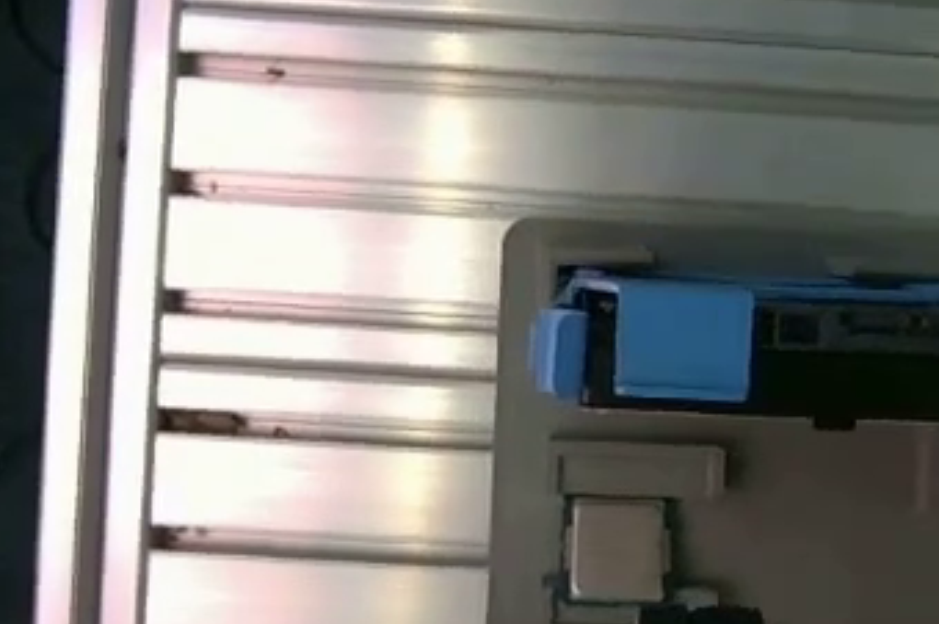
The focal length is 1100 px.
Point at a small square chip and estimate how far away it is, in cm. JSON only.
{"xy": [617, 548], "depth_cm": 35.3}
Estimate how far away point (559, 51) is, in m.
0.371
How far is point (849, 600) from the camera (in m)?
0.363
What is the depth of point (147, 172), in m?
0.364
